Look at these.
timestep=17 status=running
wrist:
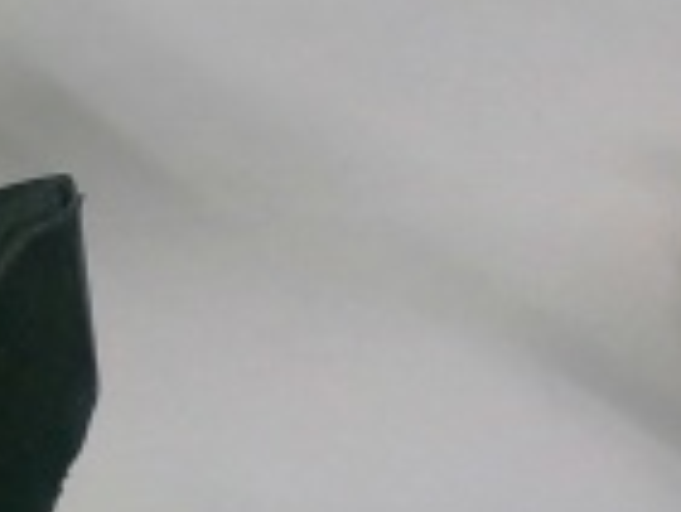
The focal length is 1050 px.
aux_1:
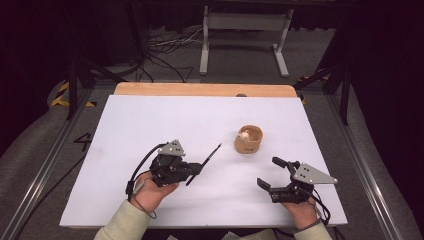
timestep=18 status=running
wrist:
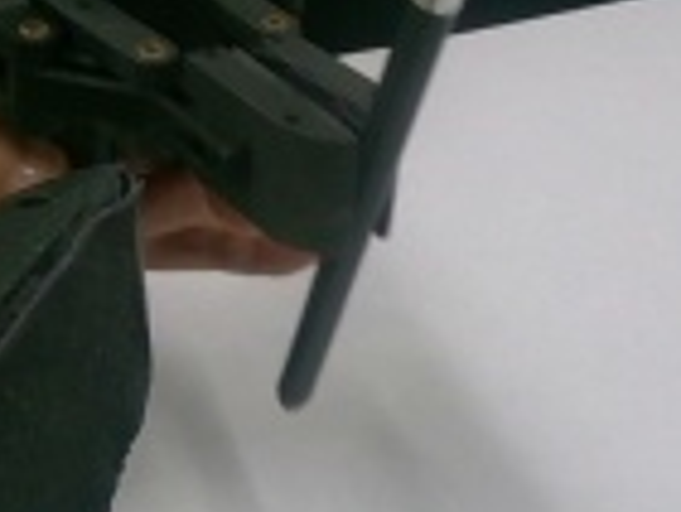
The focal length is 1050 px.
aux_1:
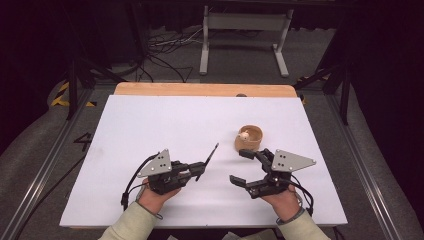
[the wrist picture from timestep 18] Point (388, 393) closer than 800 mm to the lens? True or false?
true
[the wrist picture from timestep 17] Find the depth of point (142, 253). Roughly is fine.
That's 272 mm.
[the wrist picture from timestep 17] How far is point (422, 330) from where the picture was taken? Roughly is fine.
Approximately 238 mm.
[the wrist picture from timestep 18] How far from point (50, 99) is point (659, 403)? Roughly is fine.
That's roughly 212 mm.
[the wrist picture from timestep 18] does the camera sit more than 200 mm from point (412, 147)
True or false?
true
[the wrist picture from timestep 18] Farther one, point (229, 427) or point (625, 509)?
Point (229, 427).
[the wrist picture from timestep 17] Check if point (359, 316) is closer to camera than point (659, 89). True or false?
true
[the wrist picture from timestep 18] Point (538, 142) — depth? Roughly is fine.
It's about 482 mm away.
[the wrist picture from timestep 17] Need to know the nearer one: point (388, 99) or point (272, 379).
Pretty sure it's point (272, 379).
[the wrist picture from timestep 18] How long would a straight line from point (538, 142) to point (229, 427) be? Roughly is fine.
Best guess: 222 mm.
